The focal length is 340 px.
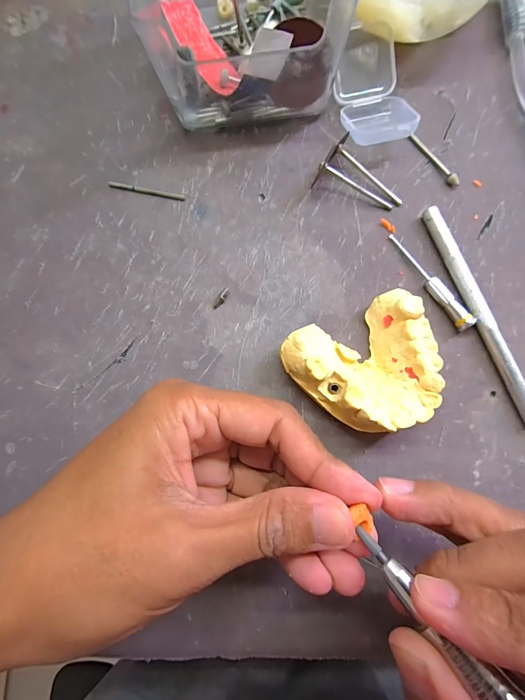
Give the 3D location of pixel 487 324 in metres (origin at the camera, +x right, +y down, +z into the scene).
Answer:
(0.109, -0.012, 0.164)

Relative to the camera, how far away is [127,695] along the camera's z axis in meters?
0.219

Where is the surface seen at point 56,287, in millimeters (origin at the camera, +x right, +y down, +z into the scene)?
(-112, -34, 184)

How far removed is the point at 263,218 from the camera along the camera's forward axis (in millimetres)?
186

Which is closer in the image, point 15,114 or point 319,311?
point 319,311

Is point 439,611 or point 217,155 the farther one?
point 217,155

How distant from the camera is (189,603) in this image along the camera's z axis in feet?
0.513

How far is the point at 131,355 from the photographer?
175mm

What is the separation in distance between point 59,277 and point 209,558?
16.3 centimetres

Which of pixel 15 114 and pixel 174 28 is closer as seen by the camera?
pixel 174 28

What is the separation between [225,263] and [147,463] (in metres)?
0.112

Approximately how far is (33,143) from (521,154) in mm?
279

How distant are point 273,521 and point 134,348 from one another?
0.366 feet

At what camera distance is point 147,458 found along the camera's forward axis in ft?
0.361

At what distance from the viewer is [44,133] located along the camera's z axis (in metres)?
0.201

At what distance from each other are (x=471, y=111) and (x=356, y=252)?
0.107 m

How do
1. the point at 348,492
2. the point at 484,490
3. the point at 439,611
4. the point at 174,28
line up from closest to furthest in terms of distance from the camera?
1. the point at 439,611
2. the point at 348,492
3. the point at 484,490
4. the point at 174,28

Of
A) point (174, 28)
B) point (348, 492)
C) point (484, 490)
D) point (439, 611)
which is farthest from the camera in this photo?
point (174, 28)

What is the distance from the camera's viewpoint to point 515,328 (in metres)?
0.170

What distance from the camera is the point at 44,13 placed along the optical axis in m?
0.214

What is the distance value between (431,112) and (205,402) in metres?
0.203

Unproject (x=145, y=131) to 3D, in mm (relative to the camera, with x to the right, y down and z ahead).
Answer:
(-68, -128, 198)

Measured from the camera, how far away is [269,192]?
0.188 m
